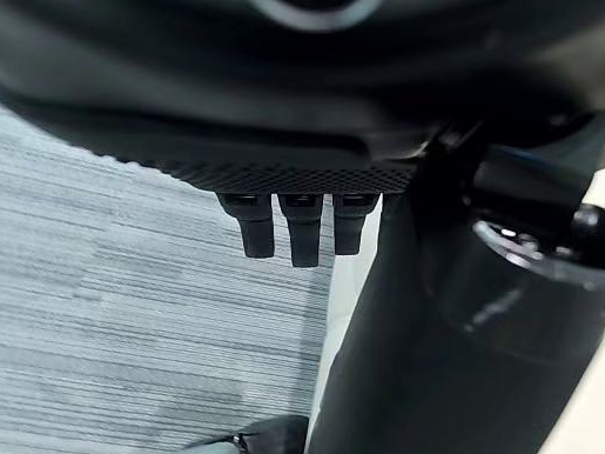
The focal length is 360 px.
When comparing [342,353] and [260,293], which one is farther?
[260,293]

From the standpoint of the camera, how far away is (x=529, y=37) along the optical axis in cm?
4.7

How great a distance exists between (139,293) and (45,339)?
0.138 m

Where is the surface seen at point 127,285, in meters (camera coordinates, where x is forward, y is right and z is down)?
(0.606, -0.277, 0.093)

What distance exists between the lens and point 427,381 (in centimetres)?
6.7

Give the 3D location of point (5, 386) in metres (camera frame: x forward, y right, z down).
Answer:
(0.551, -0.420, 0.227)

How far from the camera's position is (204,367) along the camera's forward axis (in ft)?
1.912

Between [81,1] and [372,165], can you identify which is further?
[372,165]

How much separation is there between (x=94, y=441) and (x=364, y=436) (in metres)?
0.614

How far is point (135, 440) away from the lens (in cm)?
54.7

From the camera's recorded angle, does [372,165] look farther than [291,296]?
No

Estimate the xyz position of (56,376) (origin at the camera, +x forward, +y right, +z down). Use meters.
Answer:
(0.560, -0.355, 0.219)

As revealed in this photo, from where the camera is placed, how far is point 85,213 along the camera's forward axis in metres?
0.632

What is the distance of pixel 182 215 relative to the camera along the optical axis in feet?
2.135

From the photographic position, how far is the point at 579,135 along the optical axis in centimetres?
5.6

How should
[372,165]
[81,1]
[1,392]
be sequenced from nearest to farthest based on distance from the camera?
1. [81,1]
2. [372,165]
3. [1,392]

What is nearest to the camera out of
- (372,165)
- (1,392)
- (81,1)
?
(81,1)

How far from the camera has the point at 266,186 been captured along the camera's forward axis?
0.090 metres

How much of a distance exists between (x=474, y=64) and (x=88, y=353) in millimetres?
661

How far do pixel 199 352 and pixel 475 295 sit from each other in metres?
0.595

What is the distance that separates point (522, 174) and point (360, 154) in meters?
0.028

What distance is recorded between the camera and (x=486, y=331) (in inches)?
2.28
